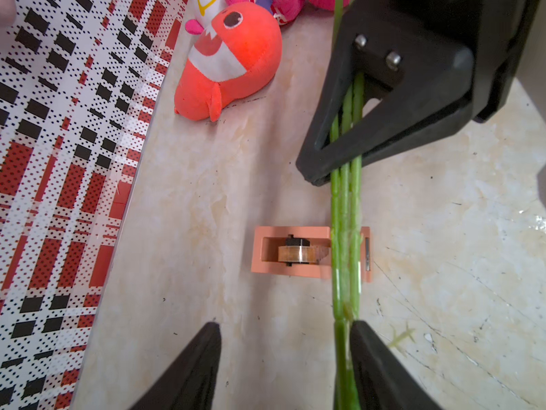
Q1. Depth estimate for the spot at pixel 182,231, please.
A1. approx. 354 mm

Q2. Find the distance between the spot at pixel 116,72 and the camera.
A2. approx. 441 mm

Q3. I need the actual distance from the spot at pixel 182,231 to the spot at pixel 180,247, not the on-screen one.
A3. approx. 23 mm

Q4. In this picture, how far from the camera is the spot at pixel 181,112?
A4. approx. 373 mm

Q5. Of the spot at pixel 64,269 and the spot at pixel 191,357, which is a longer way from the camera?
A5. the spot at pixel 64,269

